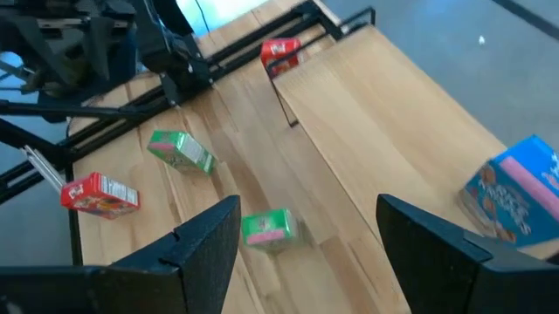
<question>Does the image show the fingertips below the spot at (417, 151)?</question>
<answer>yes</answer>
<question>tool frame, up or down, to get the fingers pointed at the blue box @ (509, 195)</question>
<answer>down</answer>
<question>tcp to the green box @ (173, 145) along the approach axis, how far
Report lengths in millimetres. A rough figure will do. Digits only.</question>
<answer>380</answer>
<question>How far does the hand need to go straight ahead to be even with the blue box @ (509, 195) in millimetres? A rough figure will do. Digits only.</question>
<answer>110</answer>
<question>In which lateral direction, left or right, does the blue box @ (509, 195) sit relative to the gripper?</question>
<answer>right</answer>
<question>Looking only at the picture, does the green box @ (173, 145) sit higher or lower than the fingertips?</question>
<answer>higher</answer>
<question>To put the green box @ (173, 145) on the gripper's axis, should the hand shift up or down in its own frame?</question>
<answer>down</answer>
